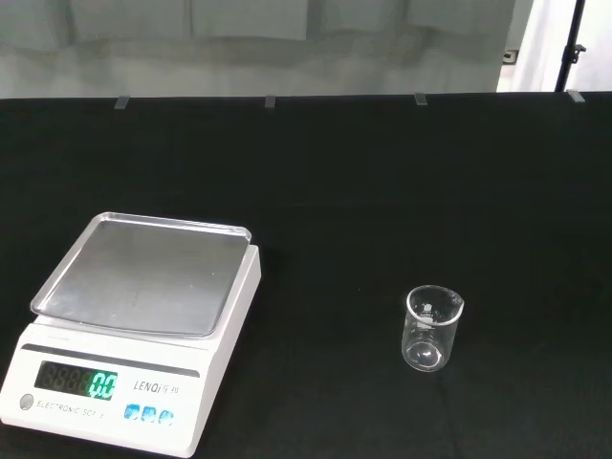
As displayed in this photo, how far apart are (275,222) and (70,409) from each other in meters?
0.349

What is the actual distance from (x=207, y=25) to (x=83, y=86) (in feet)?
1.095

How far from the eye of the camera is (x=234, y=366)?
0.601 meters

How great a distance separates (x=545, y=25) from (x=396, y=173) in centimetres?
86.5

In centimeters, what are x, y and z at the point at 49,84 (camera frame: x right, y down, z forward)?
(-58.5, -33.0, 133.1)

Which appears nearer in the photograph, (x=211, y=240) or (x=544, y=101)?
(x=211, y=240)

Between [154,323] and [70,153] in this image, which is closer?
[154,323]

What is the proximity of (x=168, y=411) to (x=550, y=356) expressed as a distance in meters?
0.392

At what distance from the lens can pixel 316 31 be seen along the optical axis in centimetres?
129.1

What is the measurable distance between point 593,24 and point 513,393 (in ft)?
3.497

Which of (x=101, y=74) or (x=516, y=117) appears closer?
(x=516, y=117)

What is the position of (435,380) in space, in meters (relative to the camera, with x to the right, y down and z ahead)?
(0.128, 0.152, 0.593)

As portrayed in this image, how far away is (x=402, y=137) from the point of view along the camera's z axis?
0.951 meters

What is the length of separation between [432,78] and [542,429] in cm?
106.5

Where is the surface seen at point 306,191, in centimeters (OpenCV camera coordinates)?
(-0.3, -5.6, 83.3)

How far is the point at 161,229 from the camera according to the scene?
2.145 feet

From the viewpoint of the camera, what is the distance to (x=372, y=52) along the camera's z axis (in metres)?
1.370

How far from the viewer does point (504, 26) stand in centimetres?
138.5

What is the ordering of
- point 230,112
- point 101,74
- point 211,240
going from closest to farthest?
point 211,240 < point 230,112 < point 101,74

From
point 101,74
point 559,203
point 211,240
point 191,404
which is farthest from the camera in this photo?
point 101,74

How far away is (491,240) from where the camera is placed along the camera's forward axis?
2.492 ft

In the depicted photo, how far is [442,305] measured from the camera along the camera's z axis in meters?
0.594

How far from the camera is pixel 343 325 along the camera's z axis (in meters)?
0.646
